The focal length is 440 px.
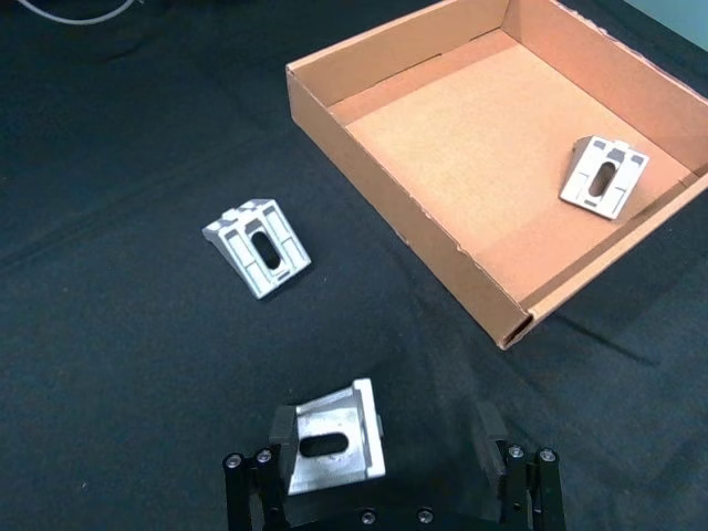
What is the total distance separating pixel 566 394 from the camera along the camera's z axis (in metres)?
0.213

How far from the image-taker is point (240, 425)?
0.199 m

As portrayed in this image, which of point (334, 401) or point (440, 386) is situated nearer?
point (334, 401)

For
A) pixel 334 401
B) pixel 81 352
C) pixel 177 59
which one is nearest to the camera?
pixel 334 401

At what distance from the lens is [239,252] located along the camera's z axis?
217mm

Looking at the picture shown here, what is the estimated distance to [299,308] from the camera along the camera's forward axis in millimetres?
227

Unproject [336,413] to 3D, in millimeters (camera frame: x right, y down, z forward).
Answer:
(-7, 64, 189)

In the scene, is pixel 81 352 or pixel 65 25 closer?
pixel 81 352

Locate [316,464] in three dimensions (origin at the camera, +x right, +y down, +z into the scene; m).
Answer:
(-0.015, 0.084, 0.184)

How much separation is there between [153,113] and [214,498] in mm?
238

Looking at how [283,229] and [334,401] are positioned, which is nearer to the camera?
[334,401]

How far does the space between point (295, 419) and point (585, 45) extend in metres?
0.318

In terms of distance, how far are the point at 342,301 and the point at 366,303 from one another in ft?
0.042

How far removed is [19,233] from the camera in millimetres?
240

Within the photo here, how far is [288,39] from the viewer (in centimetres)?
33.3

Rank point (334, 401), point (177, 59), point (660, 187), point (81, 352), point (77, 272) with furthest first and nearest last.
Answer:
point (177, 59), point (660, 187), point (77, 272), point (81, 352), point (334, 401)

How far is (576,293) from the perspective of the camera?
0.241 meters

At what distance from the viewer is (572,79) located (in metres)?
0.324

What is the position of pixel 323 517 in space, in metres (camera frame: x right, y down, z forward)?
(-0.013, 0.106, 0.184)

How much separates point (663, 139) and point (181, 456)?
1.145 feet

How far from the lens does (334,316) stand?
22.6cm

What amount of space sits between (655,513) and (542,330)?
0.299ft

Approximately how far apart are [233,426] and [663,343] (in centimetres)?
22.4
